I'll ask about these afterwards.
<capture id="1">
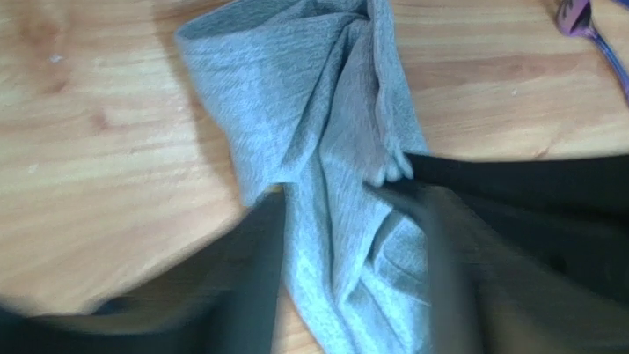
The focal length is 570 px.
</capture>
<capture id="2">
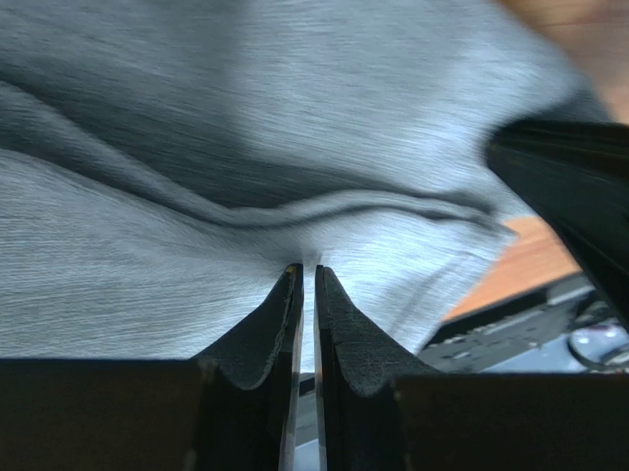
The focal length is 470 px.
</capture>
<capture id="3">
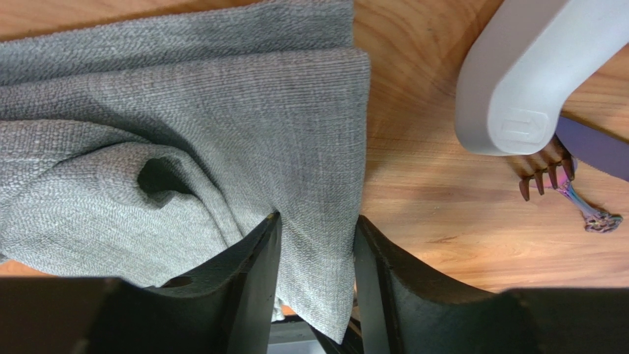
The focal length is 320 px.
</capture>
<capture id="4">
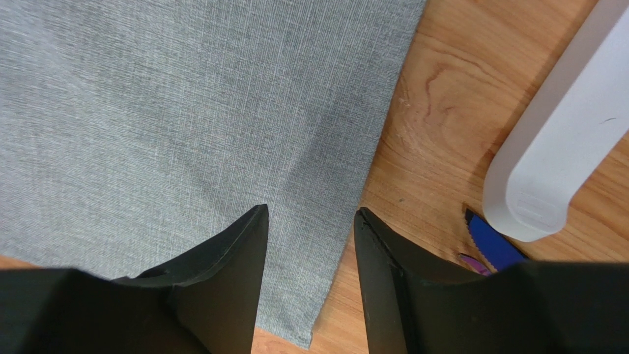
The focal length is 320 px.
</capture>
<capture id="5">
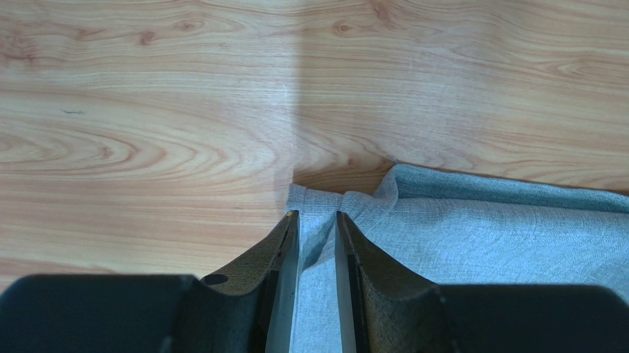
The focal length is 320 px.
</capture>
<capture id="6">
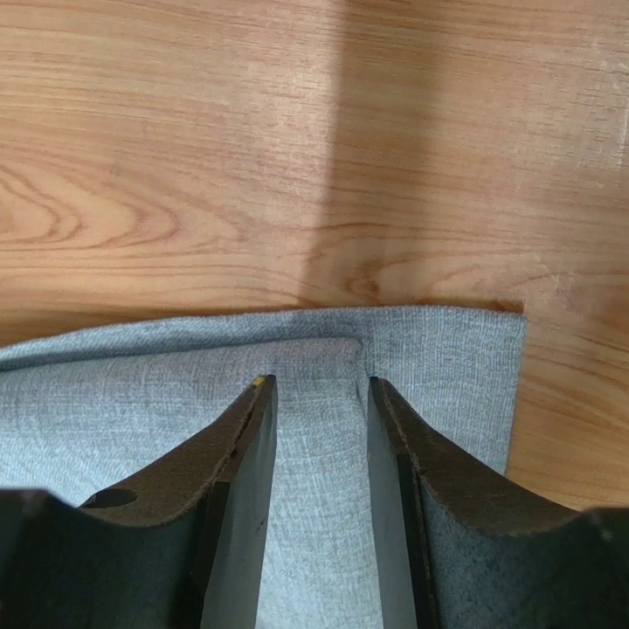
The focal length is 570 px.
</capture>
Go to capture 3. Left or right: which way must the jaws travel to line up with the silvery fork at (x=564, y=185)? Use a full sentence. Relative to my fingers, the silvery fork at (x=564, y=185) is on my right.
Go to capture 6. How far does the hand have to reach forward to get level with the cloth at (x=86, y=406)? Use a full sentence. The gripper's remaining advance to be level with the cloth at (x=86, y=406) is 11 millimeters.
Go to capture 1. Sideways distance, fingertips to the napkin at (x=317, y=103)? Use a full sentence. Lining my fingers up with the napkin at (x=317, y=103) takes a sideways move of 16 millimeters left.
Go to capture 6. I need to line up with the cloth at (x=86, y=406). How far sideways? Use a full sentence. The off-center distance of the cloth at (x=86, y=406) from the gripper centerline is 74 millimeters left.
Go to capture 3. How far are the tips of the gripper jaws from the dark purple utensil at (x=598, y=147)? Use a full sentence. The dark purple utensil at (x=598, y=147) sits 144 millimeters from the gripper's fingertips.
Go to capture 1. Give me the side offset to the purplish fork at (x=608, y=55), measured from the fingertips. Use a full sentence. Seen from the wrist camera, the purplish fork at (x=608, y=55) is offset from the fingertips by 153 millimeters right.
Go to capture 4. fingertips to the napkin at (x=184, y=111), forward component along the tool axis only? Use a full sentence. Projected onto the approach axis, the distance from the fingertips to the napkin at (x=184, y=111) comes to 46 millimeters.
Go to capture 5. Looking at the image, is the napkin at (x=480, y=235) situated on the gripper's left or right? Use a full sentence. Horizontally, the napkin at (x=480, y=235) is offset from the gripper to the right.
